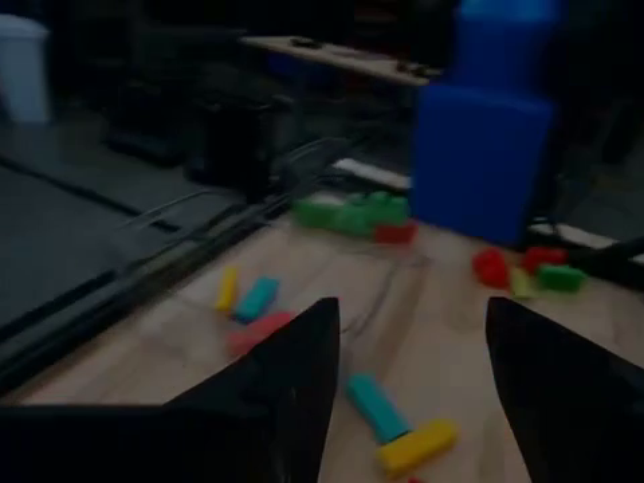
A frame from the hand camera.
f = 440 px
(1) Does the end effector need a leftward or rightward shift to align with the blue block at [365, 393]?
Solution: left
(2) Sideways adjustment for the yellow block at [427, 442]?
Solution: right: 1.2 inches
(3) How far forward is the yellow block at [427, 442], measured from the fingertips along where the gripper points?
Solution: about 7.8 inches
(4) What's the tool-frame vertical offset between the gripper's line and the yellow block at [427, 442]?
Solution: down: 9.2 inches
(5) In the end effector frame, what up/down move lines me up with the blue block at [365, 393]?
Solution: down: 8.5 inches
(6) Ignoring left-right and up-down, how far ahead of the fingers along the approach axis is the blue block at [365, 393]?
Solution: about 9.5 inches
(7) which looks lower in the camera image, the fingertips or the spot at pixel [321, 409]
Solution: the spot at pixel [321, 409]
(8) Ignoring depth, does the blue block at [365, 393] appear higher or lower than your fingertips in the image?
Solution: lower
